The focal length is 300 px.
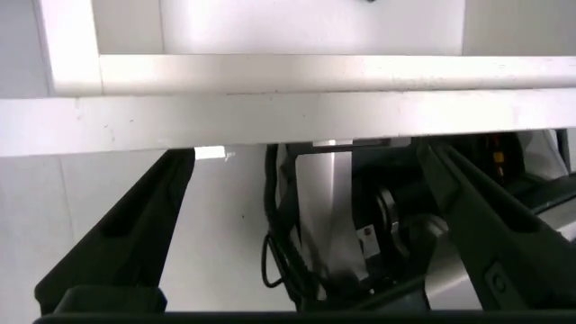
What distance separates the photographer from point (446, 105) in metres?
0.127

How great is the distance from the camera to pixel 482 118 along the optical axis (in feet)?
0.423

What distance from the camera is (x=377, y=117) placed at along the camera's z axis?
12.7 cm

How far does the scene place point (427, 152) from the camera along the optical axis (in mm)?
119
